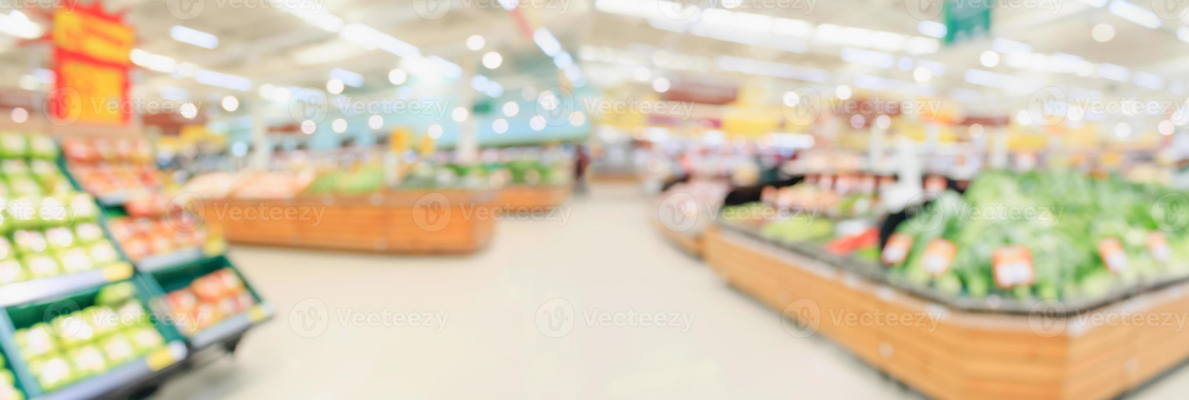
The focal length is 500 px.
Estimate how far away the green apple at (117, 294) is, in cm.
234.8
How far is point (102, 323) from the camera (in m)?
2.215
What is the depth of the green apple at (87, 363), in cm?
205.7
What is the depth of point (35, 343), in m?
1.992
